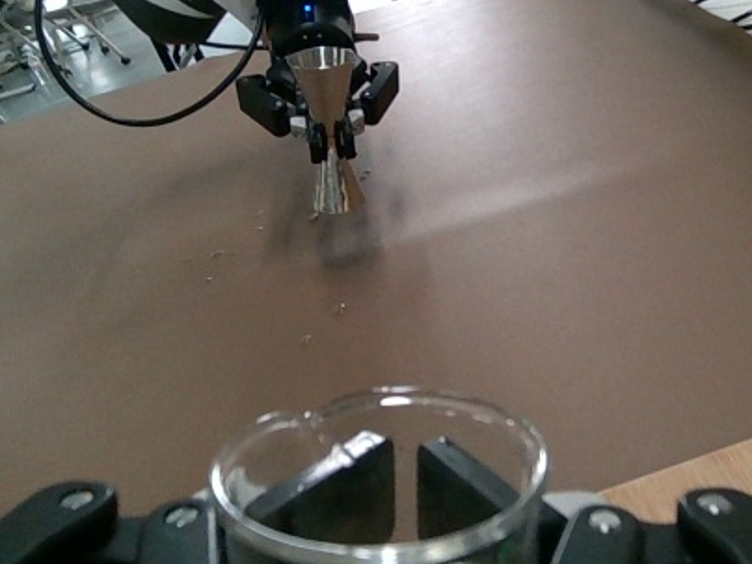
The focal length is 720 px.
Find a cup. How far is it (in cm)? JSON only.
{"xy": [378, 510], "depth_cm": 13.2}
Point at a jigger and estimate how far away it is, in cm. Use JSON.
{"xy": [321, 69], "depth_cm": 54.0}
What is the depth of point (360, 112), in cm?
58.9
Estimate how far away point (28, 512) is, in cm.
9.9
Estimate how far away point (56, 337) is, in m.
0.59
